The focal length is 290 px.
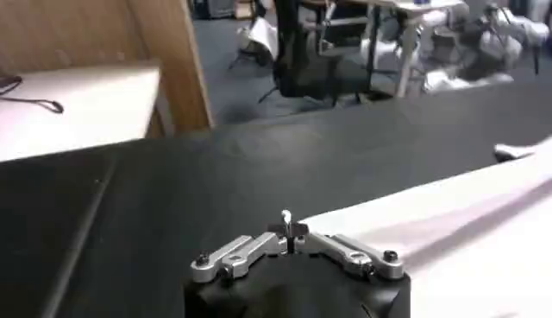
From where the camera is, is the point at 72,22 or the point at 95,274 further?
the point at 72,22

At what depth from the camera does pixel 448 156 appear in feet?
1.496

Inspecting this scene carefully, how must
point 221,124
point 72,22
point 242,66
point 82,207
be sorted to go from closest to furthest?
point 82,207
point 72,22
point 221,124
point 242,66

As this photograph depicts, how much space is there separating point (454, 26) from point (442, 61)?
1334 mm

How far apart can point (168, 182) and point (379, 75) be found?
2700 mm

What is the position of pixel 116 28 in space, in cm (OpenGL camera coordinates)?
(-59.5, 49.5, -106.8)

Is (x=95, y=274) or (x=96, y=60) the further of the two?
(x=96, y=60)

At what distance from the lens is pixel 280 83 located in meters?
1.740

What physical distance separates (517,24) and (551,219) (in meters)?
1.534

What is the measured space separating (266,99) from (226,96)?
0.403m

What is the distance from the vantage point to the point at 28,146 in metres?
0.587

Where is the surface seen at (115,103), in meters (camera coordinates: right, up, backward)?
(-0.418, 0.147, -0.744)

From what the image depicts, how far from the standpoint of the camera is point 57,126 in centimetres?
65.2

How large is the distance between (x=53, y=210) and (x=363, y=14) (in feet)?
13.141

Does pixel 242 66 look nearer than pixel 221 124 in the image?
No

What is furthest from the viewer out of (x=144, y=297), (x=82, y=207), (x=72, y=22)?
(x=72, y=22)

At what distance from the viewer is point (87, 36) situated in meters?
1.063

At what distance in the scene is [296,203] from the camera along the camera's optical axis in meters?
0.399

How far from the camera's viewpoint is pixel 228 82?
2.992 m

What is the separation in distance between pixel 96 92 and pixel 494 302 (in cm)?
95.4

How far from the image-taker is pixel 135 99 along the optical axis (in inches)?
29.58

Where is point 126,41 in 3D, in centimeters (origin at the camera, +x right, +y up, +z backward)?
(-57.2, 45.6, -109.4)

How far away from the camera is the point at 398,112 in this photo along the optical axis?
577mm
